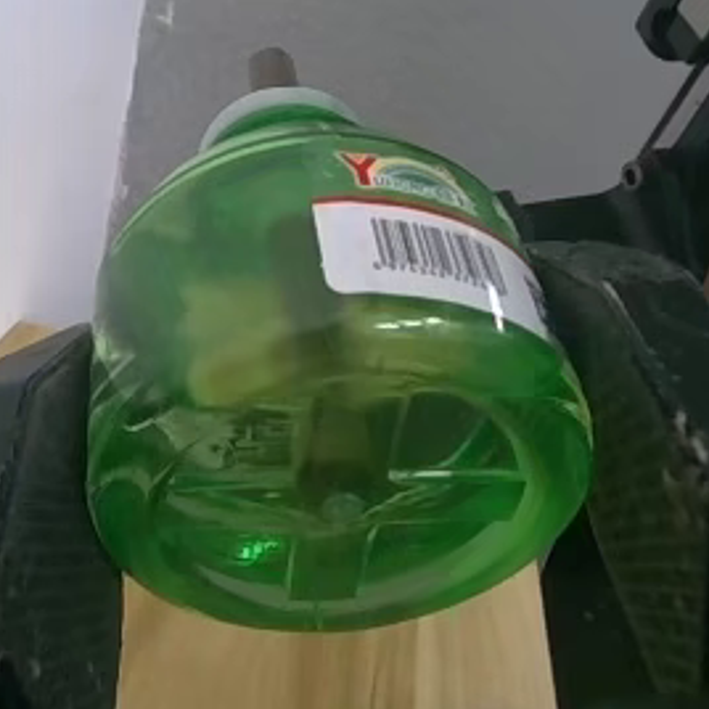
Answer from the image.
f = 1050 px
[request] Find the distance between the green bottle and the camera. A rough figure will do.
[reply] 3 in
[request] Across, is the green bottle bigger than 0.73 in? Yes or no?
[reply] yes
